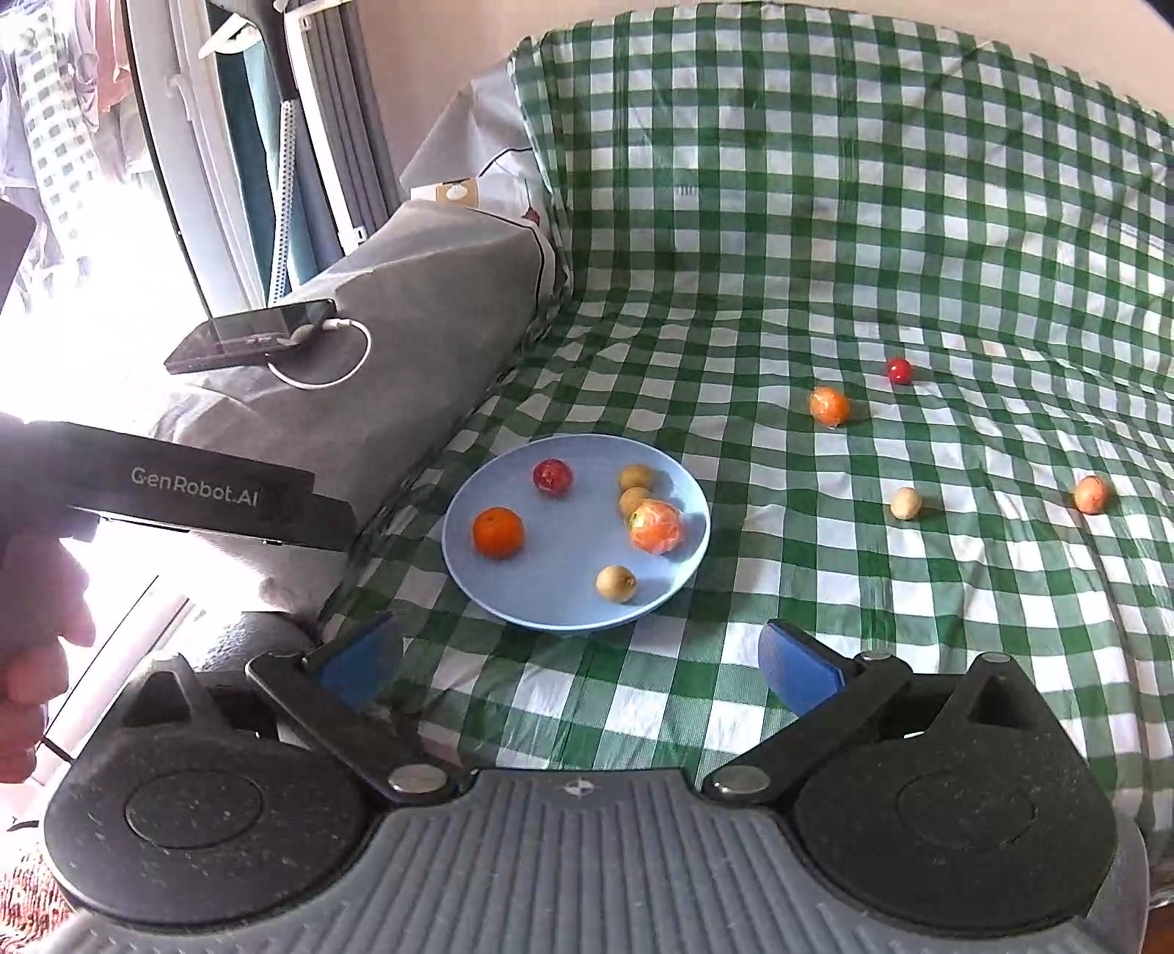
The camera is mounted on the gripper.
**Up or down in the image: which way must the checkered cloth at pixel (792,197) move to reach the small red fruit at pixel (552,475)?**
Down.

**The large orange at pixel (499,534) won't move. To reach it, does the checkered cloth at pixel (792,197) go up or down in the image?**
Down.

**The large orange at pixel (499,534): which way does the phone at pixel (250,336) have to move to get there, right or left?**
Right.

**Is the checkered cloth at pixel (792,197) supposed to come closer to the camera or go farther from the camera to get to the large orange at pixel (499,534)?**
Closer.

**With the gripper camera view in mind, would the large orange at pixel (499,534) be narrower than 2 centimeters? (yes/no)**
No.

**The phone is the destination. Which way should the checkered cloth at pixel (792,197) be pushed: left or right?**
Left.

